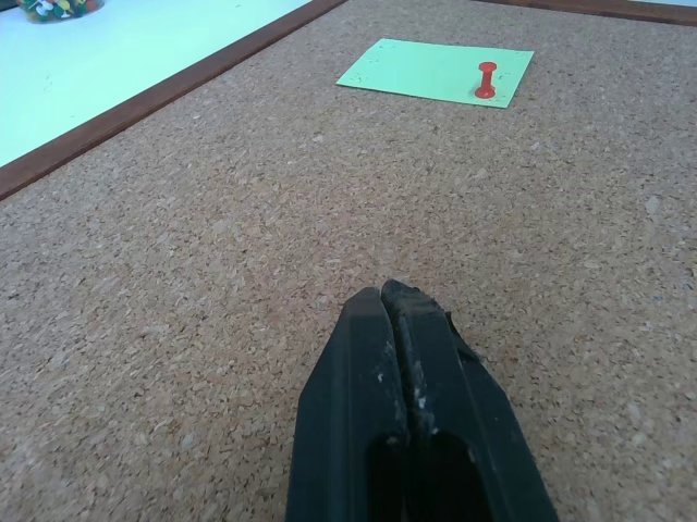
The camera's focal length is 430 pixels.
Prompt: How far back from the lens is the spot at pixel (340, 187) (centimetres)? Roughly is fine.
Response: 14cm

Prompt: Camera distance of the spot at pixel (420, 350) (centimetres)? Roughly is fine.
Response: 7cm

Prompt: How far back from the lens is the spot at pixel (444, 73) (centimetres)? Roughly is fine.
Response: 19cm

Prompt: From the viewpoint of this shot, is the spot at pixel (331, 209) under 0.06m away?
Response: nope

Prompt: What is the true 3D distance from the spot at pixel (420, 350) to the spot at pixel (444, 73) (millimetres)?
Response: 156mm

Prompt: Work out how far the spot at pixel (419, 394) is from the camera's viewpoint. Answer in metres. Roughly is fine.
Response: 0.06m

